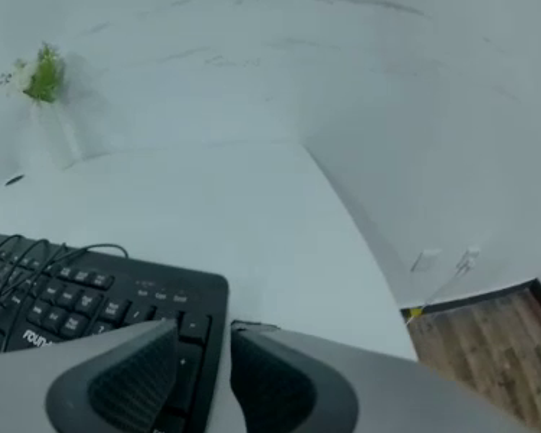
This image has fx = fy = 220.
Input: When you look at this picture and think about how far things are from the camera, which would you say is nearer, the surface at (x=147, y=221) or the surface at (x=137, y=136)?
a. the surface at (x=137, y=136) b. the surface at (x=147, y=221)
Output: b.
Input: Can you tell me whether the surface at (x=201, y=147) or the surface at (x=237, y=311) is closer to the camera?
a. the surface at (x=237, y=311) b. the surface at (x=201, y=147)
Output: a.
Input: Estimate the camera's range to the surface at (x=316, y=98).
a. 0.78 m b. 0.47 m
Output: b.
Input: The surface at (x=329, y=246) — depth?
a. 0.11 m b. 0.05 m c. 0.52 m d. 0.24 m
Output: d.
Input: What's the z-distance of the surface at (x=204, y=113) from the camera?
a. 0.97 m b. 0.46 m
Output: b.
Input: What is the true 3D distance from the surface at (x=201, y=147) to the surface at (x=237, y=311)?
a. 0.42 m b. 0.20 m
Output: a.
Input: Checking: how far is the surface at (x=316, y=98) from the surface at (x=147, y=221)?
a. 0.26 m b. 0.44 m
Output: b.
